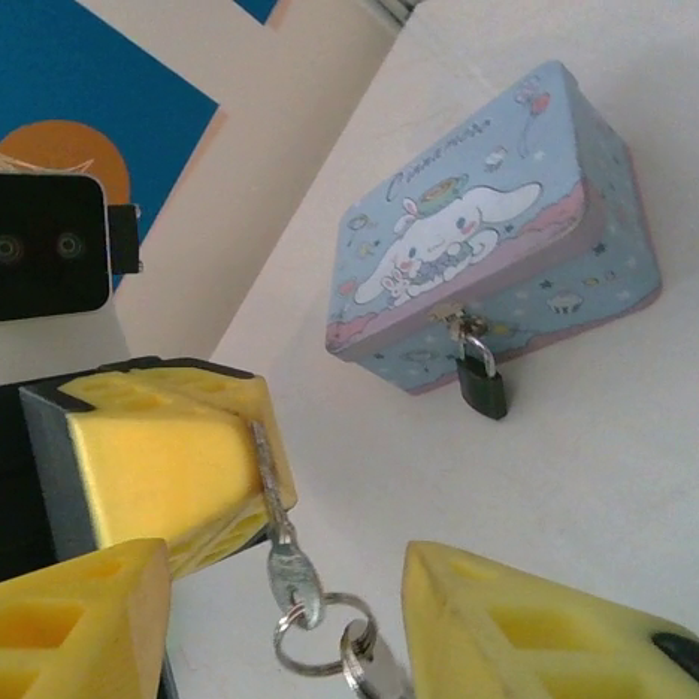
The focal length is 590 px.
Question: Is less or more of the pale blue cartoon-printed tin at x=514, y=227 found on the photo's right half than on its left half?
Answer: More.

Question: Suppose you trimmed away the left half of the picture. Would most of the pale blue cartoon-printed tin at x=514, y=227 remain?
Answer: Yes.

